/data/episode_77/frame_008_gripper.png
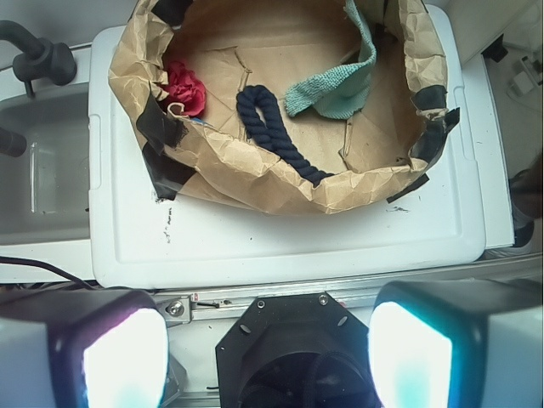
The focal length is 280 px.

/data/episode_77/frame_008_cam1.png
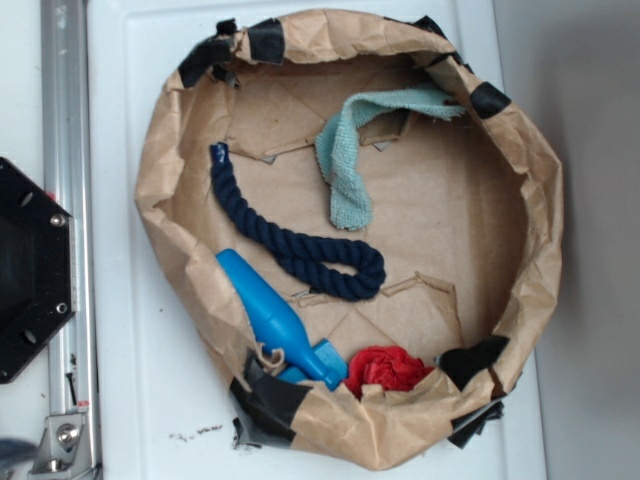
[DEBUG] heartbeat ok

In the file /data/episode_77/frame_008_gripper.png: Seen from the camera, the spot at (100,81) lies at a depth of 295 millimeters.
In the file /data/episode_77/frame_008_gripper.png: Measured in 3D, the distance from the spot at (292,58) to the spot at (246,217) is 170 millimeters.
